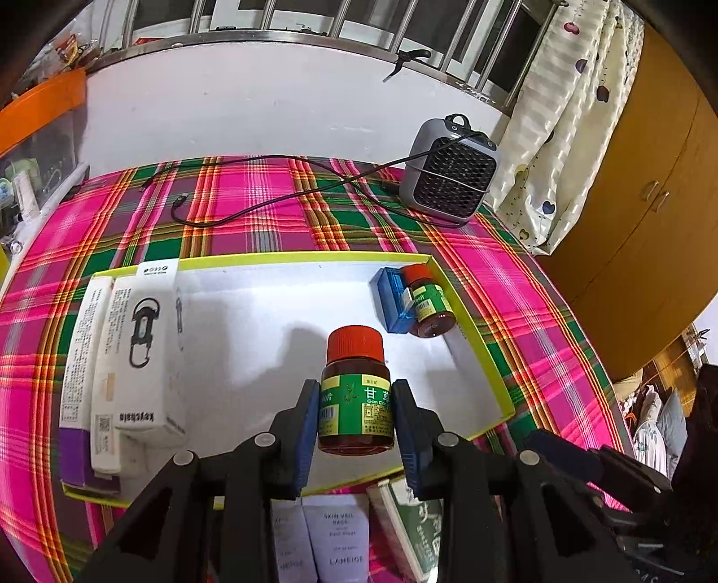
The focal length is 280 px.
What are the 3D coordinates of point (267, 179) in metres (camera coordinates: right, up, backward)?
(-0.117, 0.179, -0.317)

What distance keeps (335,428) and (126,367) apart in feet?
0.356

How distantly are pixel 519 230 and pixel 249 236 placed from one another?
814 mm

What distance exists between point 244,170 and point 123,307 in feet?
0.900

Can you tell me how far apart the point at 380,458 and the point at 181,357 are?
13.8 centimetres

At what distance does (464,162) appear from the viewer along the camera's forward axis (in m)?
0.292

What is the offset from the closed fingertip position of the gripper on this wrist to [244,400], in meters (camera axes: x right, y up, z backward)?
(-0.069, -0.017, -0.024)

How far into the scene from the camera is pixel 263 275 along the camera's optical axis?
19.9 centimetres

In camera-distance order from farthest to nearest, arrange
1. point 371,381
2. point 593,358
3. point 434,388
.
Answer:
point 593,358 > point 434,388 > point 371,381

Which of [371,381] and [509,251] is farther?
[509,251]

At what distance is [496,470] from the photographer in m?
0.065

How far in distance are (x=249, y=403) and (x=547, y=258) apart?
1.187 m

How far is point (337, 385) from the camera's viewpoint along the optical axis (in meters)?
0.107

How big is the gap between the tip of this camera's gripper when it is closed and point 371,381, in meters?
0.025

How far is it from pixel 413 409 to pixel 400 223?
0.915 ft

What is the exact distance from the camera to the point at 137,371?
0.103 m

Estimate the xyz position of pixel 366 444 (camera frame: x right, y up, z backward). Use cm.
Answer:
(0.3, -4.7, -9.4)

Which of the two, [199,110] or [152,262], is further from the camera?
[199,110]

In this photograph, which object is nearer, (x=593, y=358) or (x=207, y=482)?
(x=207, y=482)

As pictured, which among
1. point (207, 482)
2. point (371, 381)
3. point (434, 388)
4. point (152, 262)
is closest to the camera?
point (207, 482)

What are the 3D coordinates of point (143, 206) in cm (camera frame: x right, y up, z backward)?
(-25.2, 12.9, -23.6)

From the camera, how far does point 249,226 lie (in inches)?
9.78

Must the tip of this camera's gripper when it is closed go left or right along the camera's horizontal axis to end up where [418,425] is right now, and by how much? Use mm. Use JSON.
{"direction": "right", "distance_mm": 21}

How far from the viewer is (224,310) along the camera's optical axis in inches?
7.33

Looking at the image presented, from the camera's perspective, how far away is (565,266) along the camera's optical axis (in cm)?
86.8

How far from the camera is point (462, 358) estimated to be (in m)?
0.208

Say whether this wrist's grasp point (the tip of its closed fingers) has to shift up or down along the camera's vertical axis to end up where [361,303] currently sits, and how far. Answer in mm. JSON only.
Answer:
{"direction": "up", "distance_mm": 44}
